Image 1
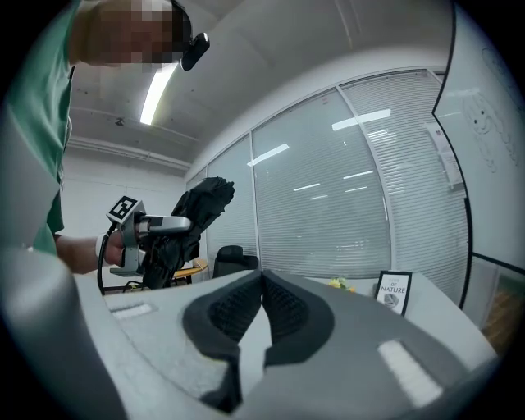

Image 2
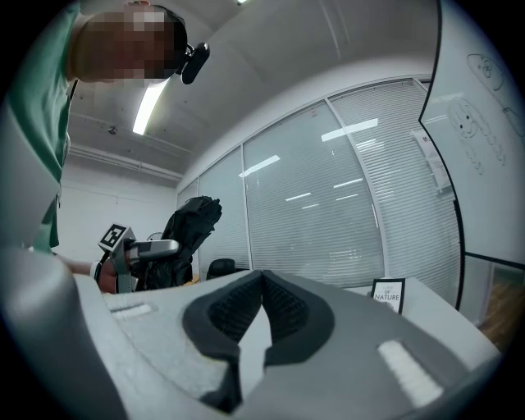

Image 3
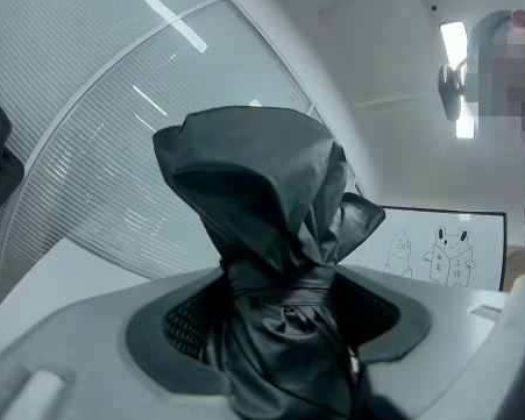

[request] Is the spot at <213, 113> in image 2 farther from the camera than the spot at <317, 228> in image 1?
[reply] Yep.
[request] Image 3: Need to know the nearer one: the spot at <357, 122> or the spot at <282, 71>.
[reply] spot at <282, 71>
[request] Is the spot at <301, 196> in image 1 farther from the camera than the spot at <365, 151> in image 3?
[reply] Nope.
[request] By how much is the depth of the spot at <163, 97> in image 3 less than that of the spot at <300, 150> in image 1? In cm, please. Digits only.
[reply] 33.5
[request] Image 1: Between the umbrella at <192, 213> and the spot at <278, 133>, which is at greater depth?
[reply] spot at <278, 133>
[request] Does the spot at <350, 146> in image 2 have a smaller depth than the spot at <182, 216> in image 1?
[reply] Nope.
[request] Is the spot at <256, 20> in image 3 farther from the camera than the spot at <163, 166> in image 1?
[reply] Nope.
